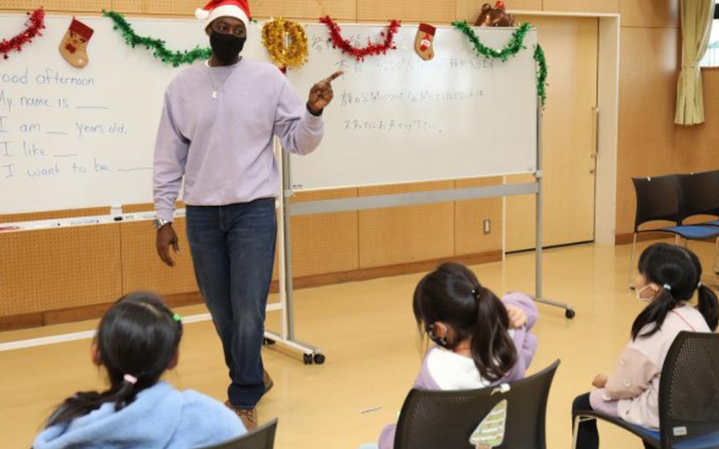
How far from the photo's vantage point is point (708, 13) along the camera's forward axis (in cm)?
817

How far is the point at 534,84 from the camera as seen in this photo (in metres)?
5.93

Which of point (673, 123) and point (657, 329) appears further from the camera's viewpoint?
point (673, 123)

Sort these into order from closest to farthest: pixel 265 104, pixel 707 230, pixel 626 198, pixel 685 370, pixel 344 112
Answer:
pixel 685 370, pixel 265 104, pixel 344 112, pixel 707 230, pixel 626 198

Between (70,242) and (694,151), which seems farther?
(694,151)

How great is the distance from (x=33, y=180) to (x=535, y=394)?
295cm

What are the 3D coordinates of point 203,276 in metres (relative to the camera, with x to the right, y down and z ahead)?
(-0.64, 0.21, 3.74)

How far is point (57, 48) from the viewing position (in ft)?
14.1

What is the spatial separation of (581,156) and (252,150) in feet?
17.1

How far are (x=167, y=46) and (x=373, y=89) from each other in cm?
125

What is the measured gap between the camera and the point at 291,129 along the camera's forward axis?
12.1 feet

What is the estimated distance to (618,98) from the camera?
814 centimetres

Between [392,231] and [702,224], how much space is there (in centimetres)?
227

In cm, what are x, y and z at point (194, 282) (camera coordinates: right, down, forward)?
(-112, 39, 620)

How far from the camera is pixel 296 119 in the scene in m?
3.68

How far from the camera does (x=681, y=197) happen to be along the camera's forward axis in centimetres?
676

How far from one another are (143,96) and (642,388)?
2.88 m

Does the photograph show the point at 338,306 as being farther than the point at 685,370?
Yes

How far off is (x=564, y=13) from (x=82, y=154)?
4.75 meters

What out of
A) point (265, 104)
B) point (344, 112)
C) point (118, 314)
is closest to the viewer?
point (118, 314)

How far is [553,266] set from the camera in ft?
24.1

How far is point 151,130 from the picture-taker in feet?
15.1

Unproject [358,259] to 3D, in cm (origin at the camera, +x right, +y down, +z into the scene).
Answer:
(-1, 27, 687)
